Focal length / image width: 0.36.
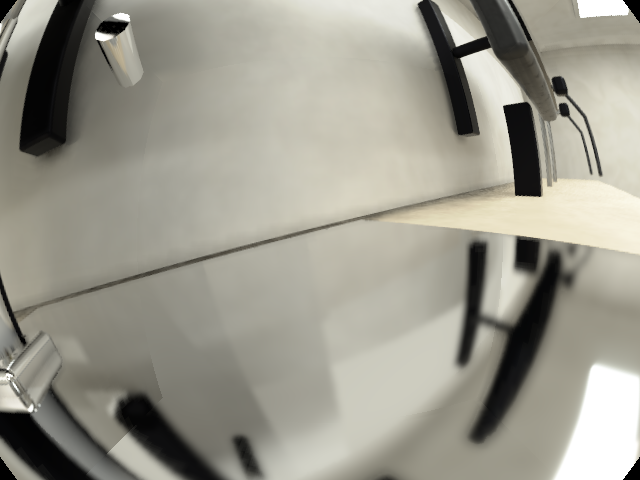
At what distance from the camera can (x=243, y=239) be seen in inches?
18.96

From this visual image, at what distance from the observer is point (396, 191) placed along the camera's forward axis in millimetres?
683

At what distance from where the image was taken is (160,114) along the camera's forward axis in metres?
0.354

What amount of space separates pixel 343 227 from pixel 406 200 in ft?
1.272

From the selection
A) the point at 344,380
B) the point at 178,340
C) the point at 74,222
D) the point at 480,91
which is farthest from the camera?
the point at 480,91

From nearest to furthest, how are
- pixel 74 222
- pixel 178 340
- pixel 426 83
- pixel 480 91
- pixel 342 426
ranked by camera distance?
pixel 342 426 < pixel 178 340 < pixel 74 222 < pixel 426 83 < pixel 480 91

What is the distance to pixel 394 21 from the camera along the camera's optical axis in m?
0.619

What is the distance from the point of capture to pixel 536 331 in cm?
7.3

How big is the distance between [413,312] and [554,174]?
2.297m

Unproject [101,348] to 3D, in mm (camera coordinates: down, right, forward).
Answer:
(82, -165, 106)

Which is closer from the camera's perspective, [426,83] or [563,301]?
[563,301]

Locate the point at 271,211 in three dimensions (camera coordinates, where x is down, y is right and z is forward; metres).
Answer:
(-0.063, -0.107, 0.505)

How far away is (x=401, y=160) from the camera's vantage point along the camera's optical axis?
681 millimetres

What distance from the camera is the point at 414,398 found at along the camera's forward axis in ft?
0.220

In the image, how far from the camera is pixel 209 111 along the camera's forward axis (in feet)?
1.329

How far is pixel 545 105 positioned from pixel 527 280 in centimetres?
101.5

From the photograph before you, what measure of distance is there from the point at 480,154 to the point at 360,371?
133.7 centimetres

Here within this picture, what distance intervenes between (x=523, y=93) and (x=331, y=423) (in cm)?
463.4

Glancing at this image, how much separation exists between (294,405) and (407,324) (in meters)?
0.072

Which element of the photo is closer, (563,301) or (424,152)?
(563,301)

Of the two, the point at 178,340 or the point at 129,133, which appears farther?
the point at 129,133

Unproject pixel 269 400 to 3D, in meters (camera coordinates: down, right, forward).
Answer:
(0.065, -0.020, 0.077)

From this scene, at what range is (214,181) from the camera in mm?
436
